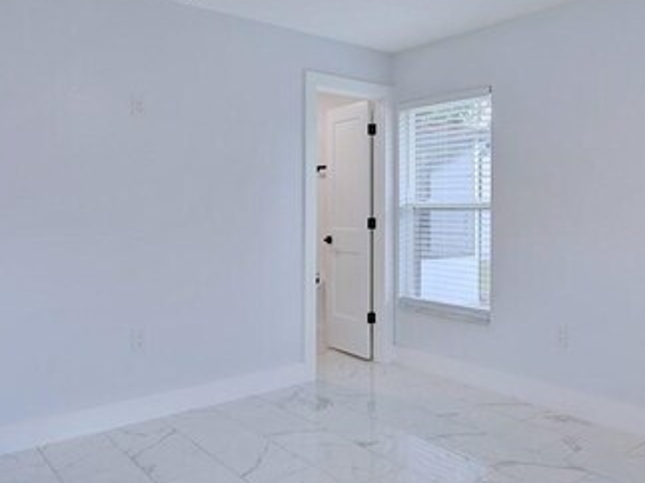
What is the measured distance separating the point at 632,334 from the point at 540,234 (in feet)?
2.66

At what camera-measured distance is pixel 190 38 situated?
3.79 metres

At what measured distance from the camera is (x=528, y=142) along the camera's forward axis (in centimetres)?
370

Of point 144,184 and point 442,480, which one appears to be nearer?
point 442,480

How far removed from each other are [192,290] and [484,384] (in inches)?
80.2

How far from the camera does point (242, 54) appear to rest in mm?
3992

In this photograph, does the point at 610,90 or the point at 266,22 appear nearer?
the point at 610,90

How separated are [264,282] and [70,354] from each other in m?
1.23

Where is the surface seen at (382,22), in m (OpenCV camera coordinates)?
(0.41, -1.46, 3.89)

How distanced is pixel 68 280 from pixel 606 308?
9.88 feet

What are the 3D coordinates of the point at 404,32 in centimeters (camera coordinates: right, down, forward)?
(59, -147, 411)

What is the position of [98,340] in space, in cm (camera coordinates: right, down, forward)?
(-122, 54, 360)

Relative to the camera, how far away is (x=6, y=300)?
131 inches

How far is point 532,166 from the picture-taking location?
12.1 ft

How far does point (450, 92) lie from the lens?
13.7 feet

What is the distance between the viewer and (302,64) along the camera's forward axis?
4248mm

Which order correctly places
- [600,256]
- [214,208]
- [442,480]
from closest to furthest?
1. [442,480]
2. [600,256]
3. [214,208]

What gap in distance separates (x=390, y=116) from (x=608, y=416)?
266cm

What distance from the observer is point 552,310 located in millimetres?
3637

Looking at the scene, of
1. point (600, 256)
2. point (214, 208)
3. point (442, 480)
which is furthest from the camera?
point (214, 208)

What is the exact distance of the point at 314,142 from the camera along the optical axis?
14.2ft

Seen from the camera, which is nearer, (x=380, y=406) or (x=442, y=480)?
(x=442, y=480)

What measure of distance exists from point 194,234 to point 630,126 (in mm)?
2680
